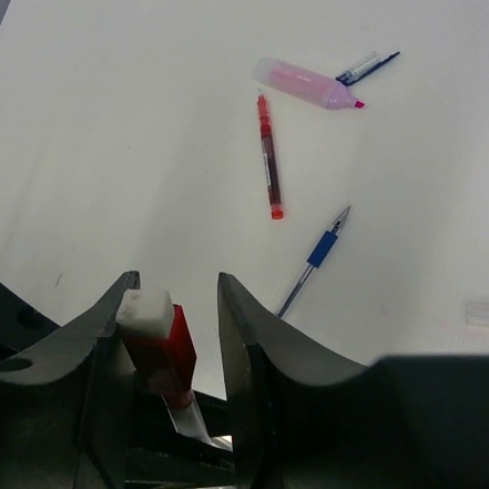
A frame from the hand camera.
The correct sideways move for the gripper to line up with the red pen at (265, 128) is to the right.
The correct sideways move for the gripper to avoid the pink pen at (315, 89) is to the left.
